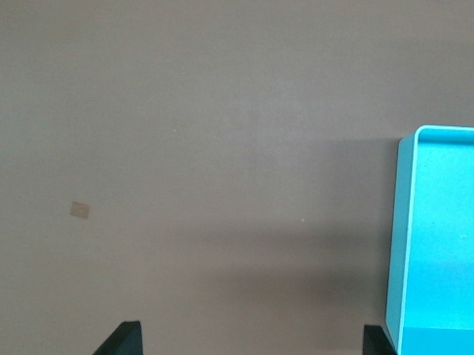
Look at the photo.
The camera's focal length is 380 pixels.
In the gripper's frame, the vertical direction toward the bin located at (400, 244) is down.
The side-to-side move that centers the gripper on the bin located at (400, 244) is 18.3cm right.
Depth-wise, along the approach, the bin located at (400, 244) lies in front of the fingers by 36.2cm.
